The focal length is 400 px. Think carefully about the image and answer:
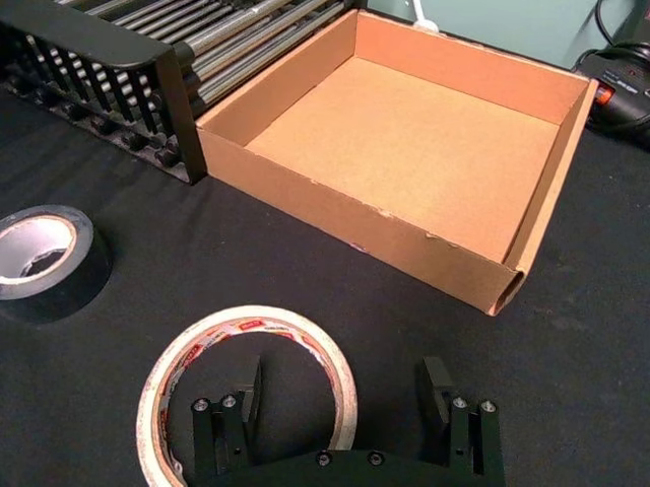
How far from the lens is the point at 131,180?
10.41 inches

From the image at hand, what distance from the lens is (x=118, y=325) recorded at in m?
0.200

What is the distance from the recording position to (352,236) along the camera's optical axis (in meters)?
0.227

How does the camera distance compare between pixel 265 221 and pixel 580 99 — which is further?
pixel 580 99

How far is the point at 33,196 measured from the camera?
25.3 centimetres

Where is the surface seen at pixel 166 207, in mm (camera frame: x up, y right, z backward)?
(26, -101, -250)

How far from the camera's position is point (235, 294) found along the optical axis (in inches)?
8.36

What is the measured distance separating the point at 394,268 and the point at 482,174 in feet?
0.347

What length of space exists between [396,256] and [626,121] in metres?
0.217

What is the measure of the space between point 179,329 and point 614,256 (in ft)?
0.818

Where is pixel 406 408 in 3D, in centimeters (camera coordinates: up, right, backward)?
(-7.1, 3.5, -17.9)

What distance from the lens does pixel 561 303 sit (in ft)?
0.701

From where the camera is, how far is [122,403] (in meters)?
0.177

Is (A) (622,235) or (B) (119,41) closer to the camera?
(B) (119,41)

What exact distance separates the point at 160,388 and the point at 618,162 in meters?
0.329

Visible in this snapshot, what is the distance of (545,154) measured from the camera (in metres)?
0.289

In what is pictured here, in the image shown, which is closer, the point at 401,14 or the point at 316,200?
the point at 316,200

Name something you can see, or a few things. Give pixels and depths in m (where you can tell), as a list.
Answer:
- white tape [249, 318]: 0.196 m
- black box [92, 41]: 0.200 m
- brown box [354, 217]: 0.213 m
- silver tape [47, 259]
